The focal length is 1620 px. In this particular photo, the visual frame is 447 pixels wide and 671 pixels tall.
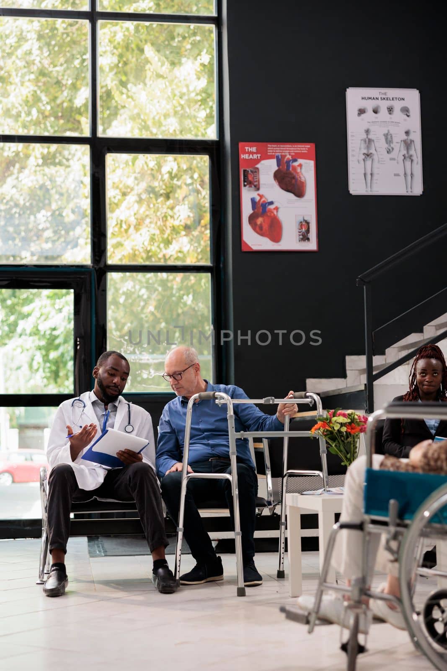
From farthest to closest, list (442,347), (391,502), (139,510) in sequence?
1. (442,347)
2. (139,510)
3. (391,502)

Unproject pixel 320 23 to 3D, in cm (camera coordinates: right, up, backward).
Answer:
(72, 232, -1209)

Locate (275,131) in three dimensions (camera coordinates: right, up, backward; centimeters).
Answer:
(38, 149, -1184)

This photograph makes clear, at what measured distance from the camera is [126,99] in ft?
39.3

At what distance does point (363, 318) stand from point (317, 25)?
2220 mm

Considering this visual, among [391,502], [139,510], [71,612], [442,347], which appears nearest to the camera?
[391,502]

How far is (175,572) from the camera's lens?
7.13 meters

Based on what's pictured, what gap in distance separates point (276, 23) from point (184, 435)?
518cm

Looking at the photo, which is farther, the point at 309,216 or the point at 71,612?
the point at 309,216

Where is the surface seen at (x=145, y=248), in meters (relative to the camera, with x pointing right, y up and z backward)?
(-0.57, 0.63, -11.90)

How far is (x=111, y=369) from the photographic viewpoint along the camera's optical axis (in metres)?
8.14

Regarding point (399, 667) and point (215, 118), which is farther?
point (215, 118)

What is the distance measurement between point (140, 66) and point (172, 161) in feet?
2.50

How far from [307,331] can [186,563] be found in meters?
3.38

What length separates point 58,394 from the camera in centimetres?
1156

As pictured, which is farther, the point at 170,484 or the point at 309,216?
the point at 309,216

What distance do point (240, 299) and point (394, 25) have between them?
2504 mm

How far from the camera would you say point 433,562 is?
328 inches

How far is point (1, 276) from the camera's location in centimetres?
1152

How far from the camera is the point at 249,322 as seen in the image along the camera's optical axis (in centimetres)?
1157

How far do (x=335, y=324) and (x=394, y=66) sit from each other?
81.2 inches

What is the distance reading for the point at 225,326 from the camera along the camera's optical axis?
11.8 metres

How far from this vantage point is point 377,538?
4.32 meters
